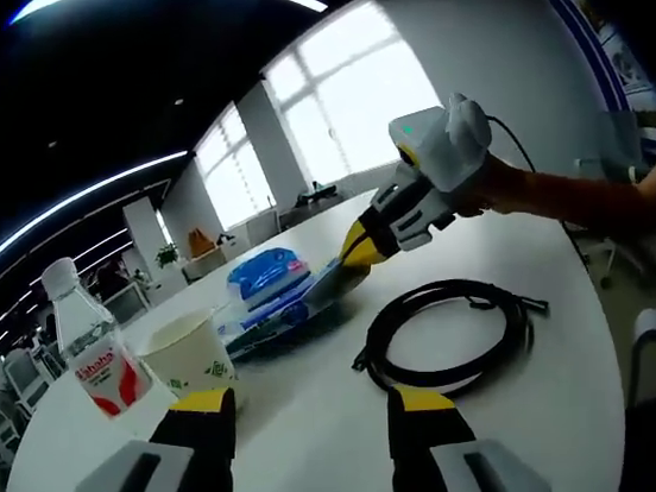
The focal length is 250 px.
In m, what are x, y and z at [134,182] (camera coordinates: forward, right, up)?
(3.944, -3.957, 1.436)

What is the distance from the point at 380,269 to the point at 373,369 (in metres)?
0.209

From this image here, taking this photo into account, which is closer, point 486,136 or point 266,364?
point 486,136

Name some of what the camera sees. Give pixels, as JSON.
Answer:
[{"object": "red label", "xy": [87, 352]}, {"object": "white tabletop", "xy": [512, 435]}]

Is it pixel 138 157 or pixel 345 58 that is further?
pixel 138 157

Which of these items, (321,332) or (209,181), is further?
(209,181)

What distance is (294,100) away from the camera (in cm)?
292.5

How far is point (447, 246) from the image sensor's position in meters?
0.350

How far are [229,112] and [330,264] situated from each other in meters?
4.343

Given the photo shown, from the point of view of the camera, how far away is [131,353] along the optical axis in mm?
127

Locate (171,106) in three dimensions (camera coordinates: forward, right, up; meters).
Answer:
(2.837, -2.324, 2.207)

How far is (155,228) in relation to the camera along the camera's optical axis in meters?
4.425

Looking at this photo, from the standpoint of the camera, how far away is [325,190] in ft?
9.360

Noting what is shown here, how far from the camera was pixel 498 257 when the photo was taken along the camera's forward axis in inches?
10.25

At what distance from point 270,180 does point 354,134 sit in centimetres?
154.8

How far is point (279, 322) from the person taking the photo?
23.5 cm

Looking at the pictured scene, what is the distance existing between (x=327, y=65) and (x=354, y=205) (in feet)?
7.572

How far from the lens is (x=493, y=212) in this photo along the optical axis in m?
0.413
